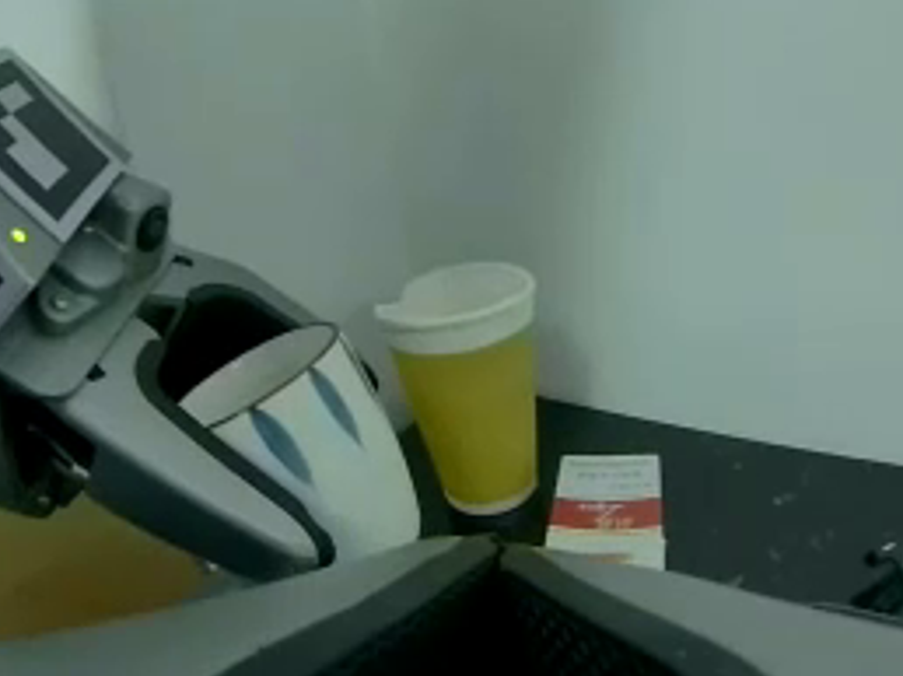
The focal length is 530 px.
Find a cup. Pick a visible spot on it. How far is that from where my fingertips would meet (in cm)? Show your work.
Where the fingertips would meet: pixel (473, 537), depth ≈ 10.7 cm
Cup: pixel (460, 330), depth ≈ 24.6 cm
Forward = object depth - fingertip depth = 24.6 - 10.7 = 13.9 cm
Right of the fingertips ≈ -1.4 cm
Down from the fingertips ≈ -3.3 cm
Distance = sqrt(forward^2 + right^2 + down^2) = sqrt(13.9^2 + (-1.4)^2 + (-3.3)^2) = 14.4 cm
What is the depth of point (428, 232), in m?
0.424
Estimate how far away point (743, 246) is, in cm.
28.8
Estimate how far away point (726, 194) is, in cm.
28.3
